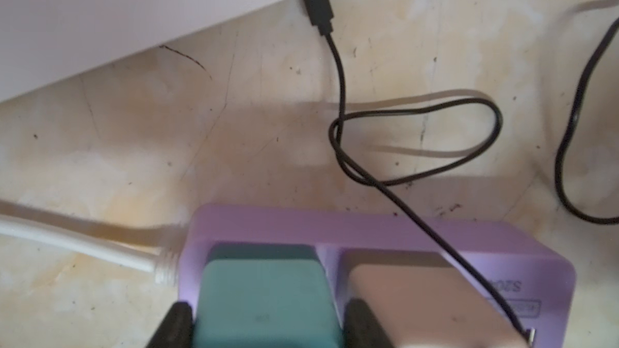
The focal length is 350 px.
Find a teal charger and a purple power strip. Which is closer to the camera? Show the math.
Teal charger: at (265, 314), depth ~ 9.1 cm
Purple power strip: at (534, 276), depth ~ 13.6 cm
Compare the depths: 9.1 < 13.6
Closer: teal charger
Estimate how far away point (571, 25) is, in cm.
15.3
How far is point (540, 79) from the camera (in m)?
0.156
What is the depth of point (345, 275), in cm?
12.1
